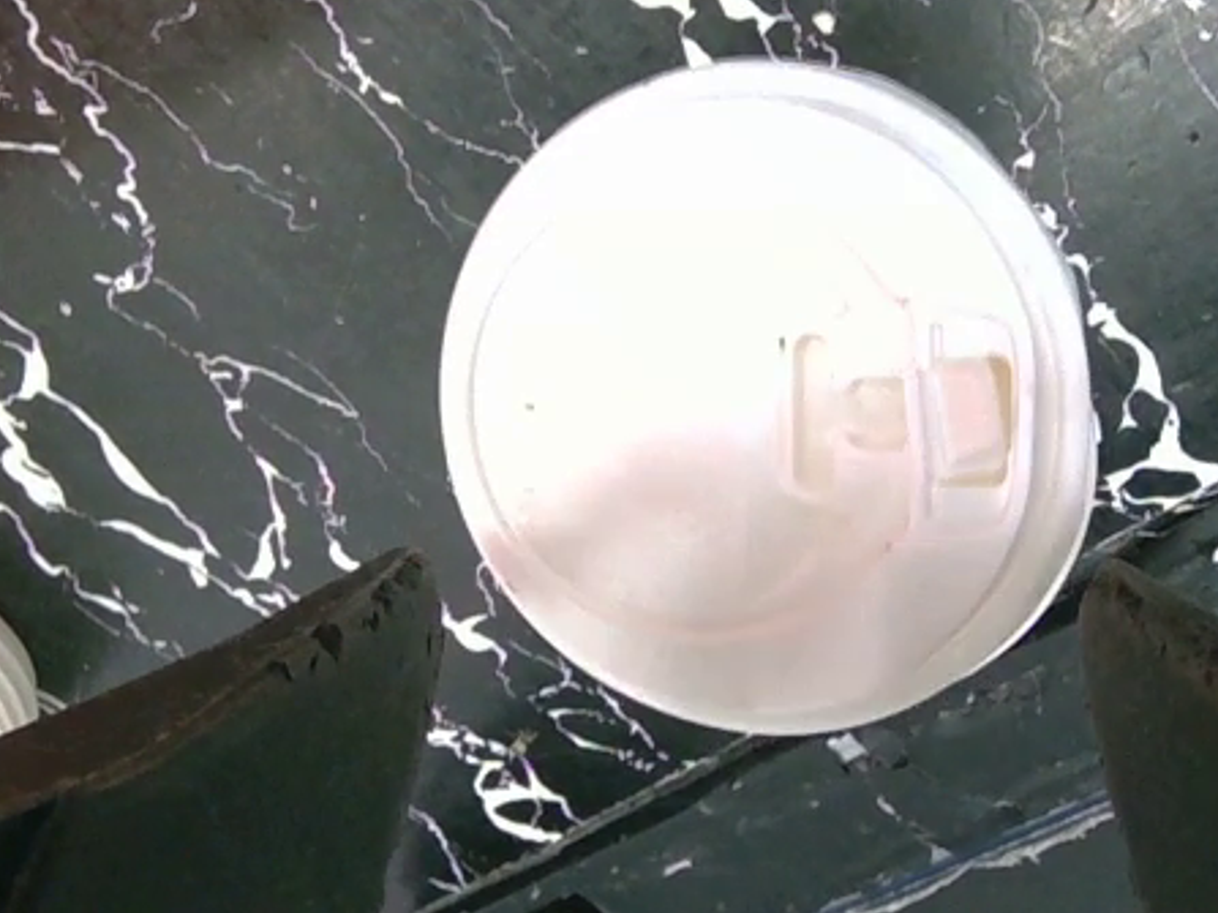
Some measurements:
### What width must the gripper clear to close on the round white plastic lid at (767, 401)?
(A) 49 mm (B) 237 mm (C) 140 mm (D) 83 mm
(D)

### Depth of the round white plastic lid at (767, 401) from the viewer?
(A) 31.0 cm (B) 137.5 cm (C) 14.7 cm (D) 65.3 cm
(C)

